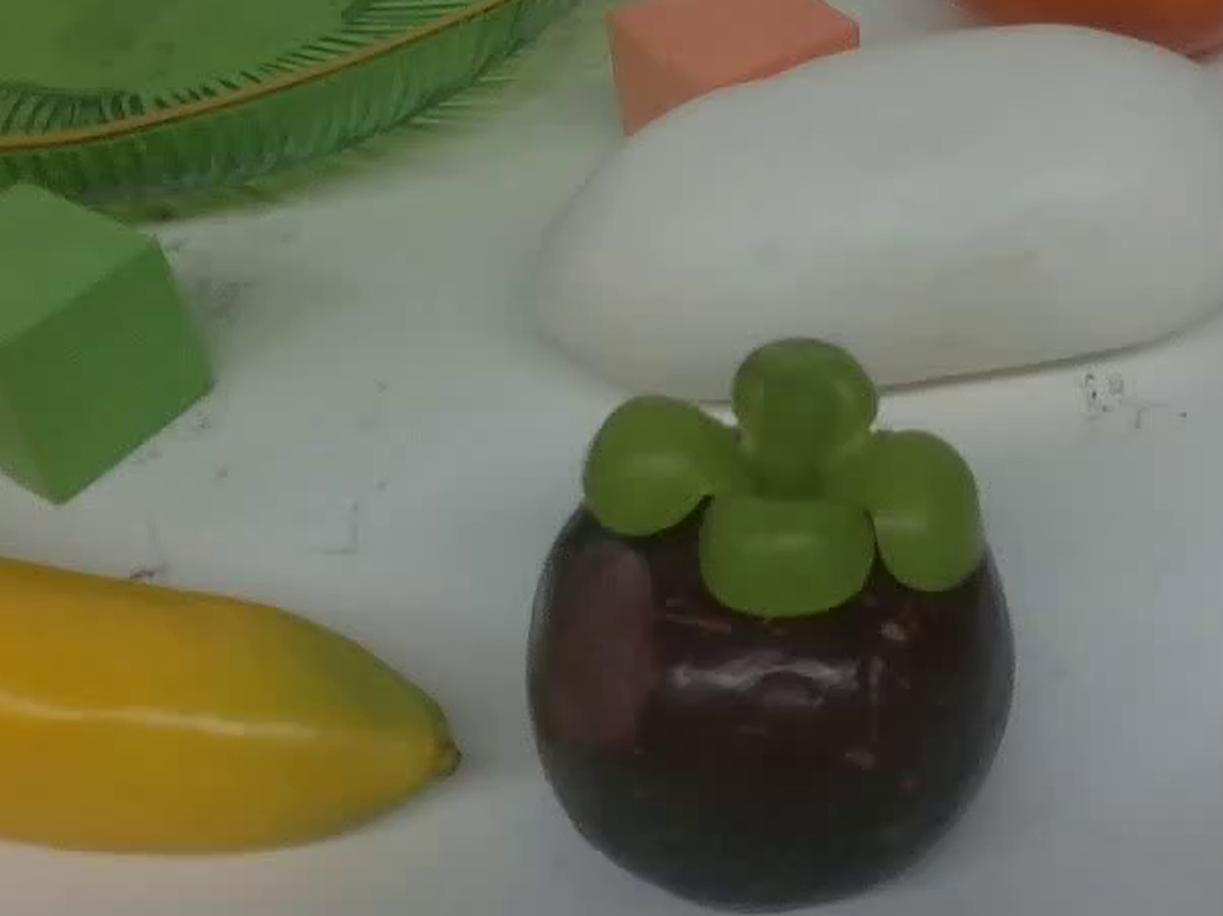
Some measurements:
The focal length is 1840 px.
Before I do anything, I need to know how wide the mangosteen @ (x=768, y=620) is. Round it.
About 6 centimeters
